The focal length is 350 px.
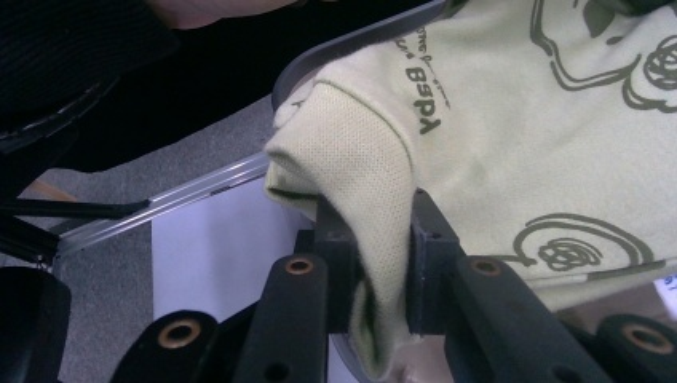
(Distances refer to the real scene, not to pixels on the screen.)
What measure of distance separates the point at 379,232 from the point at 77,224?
1.425 meters

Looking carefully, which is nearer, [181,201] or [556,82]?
[556,82]

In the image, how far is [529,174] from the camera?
0.126 m

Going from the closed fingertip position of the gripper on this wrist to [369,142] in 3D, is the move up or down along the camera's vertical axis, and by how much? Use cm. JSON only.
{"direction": "up", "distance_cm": 1.9}

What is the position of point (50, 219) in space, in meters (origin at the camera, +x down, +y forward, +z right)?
(0.096, 1.203, -1.004)

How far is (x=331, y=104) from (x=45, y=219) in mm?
1526

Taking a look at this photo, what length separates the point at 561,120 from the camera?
136 millimetres

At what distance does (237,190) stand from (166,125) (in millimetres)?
893

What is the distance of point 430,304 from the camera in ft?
0.245

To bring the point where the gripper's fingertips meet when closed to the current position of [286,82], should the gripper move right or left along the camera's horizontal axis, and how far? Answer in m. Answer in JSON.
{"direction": "left", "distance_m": 0.038}

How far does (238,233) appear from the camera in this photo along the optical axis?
0.252 metres

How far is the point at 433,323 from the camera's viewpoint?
7.5 centimetres

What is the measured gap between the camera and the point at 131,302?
100.6 cm

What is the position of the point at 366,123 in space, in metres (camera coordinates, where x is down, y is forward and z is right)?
(-0.015, 0.078, 0.007)

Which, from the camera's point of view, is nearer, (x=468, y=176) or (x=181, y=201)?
(x=468, y=176)

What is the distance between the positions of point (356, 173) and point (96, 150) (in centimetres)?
121.5

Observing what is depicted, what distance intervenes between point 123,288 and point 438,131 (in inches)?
45.92

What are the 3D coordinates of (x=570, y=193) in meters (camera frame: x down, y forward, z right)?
(0.001, 0.118, 0.080)

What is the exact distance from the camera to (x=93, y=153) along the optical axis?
1.048 metres

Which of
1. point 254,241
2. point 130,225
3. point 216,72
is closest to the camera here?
point 254,241

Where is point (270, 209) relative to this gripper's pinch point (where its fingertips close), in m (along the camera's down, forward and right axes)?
(0.005, 0.144, -0.058)

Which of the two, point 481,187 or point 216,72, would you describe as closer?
point 481,187

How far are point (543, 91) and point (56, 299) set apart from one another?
0.257 m

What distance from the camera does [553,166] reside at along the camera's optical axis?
12.6 centimetres

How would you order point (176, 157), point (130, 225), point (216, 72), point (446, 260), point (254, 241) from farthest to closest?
1. point (176, 157)
2. point (130, 225)
3. point (216, 72)
4. point (254, 241)
5. point (446, 260)

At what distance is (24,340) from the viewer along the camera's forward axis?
163 mm

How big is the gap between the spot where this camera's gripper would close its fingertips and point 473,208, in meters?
0.041
